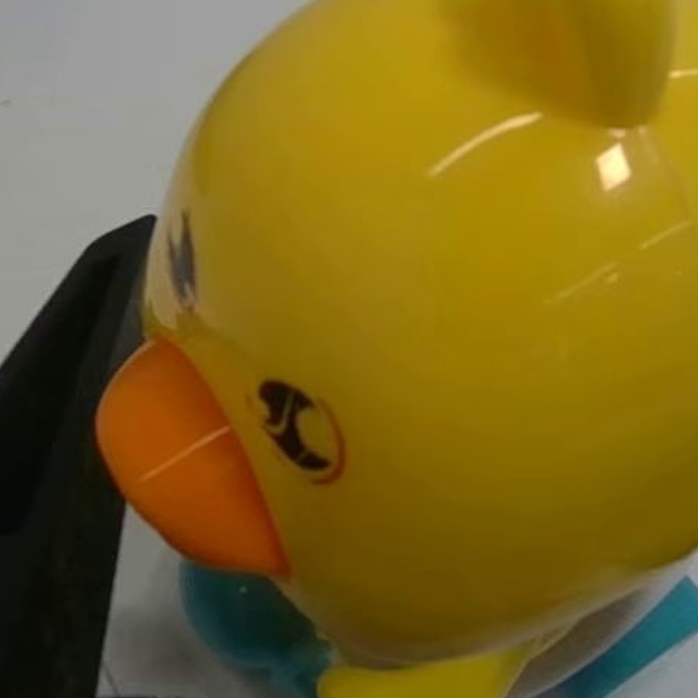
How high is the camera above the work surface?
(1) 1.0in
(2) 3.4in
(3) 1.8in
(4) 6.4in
4
